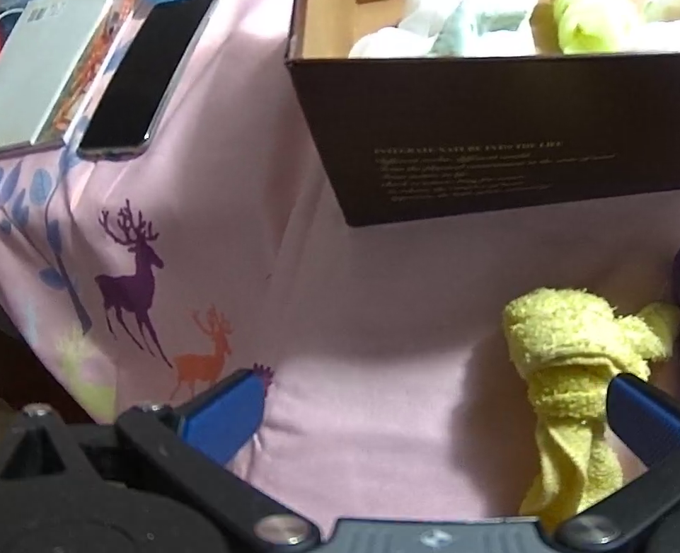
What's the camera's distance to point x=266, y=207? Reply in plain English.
From the lens, point x=266, y=207 is about 0.320 meters away.
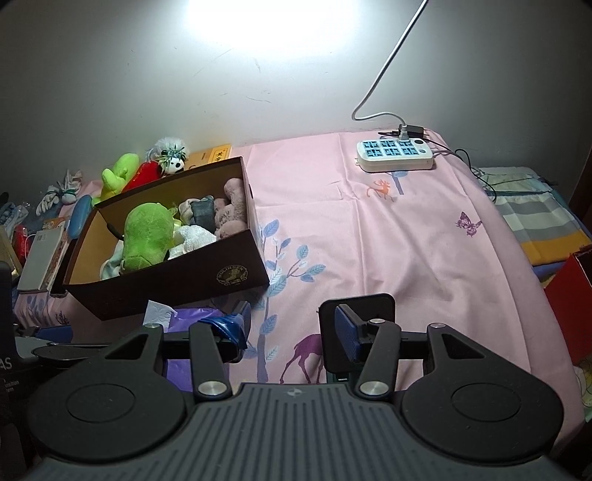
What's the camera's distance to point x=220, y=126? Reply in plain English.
From the lens, point x=220, y=126 is about 0.693 meters away.
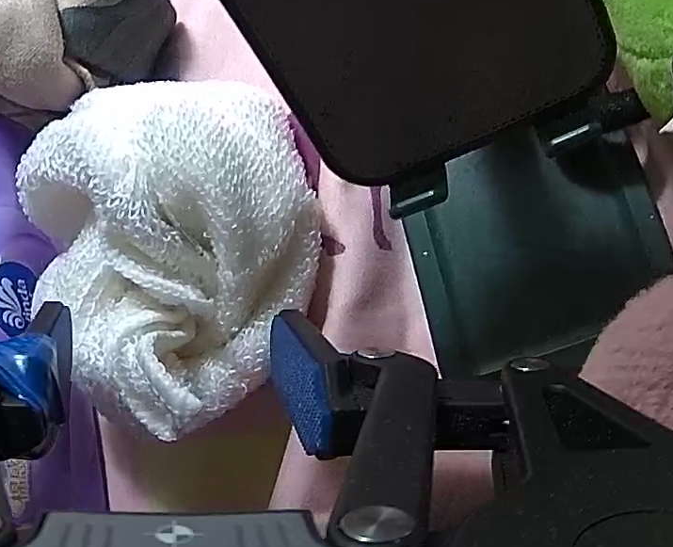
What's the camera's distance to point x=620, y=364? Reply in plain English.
From the lens, point x=620, y=364 is about 0.147 meters away.
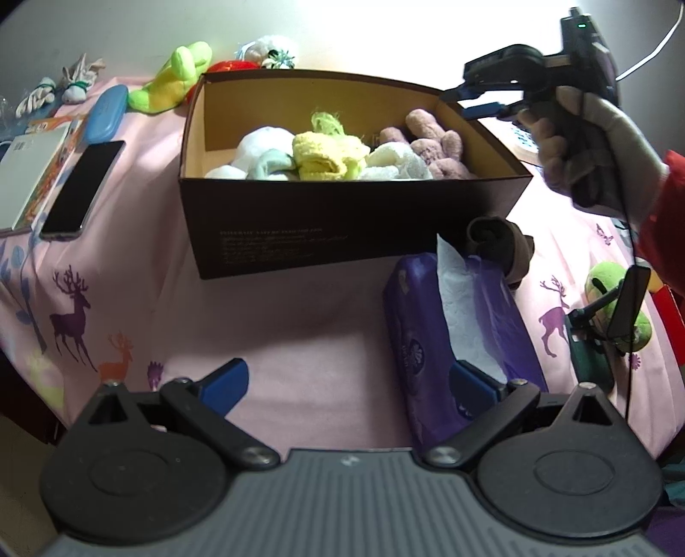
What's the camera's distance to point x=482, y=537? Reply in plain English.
From the lens, point x=482, y=537 is about 0.036 meters away.
